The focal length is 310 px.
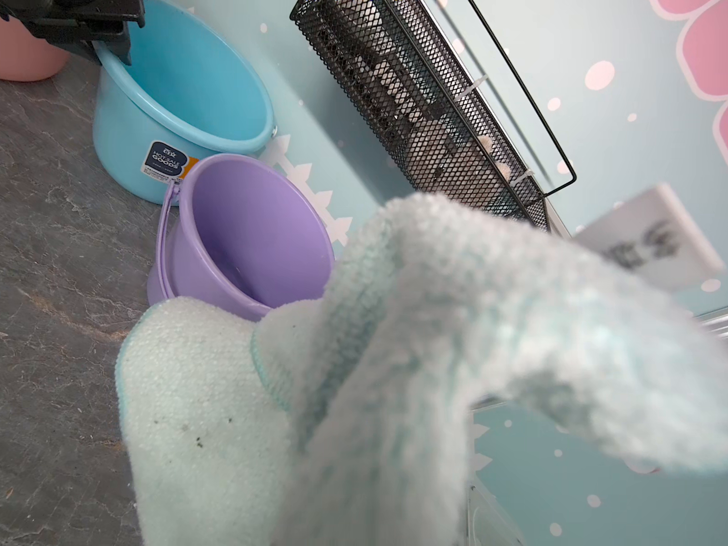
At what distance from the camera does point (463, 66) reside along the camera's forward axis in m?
0.43

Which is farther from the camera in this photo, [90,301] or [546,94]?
[546,94]

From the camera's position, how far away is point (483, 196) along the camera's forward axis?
349 millimetres

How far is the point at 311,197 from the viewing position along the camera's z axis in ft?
2.06

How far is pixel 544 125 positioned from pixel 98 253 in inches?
23.86

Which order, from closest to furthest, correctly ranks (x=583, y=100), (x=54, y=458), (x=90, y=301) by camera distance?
(x=54, y=458) → (x=90, y=301) → (x=583, y=100)

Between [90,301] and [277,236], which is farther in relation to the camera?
[277,236]

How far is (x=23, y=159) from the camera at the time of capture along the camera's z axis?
0.34 metres

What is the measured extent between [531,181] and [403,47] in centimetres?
26.1

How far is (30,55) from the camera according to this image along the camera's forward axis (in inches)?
14.12

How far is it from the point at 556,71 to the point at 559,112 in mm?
51

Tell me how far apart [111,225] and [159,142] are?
13.4 cm

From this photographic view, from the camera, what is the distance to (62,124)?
1.301 feet

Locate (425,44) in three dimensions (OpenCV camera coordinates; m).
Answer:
(0.082, -0.291, 0.418)

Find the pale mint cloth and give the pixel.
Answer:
(385, 378)

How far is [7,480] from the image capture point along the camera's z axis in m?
0.24

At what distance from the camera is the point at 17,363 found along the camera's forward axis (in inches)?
10.82

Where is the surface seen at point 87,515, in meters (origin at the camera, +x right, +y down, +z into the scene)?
(-0.260, 0.212, 0.273)
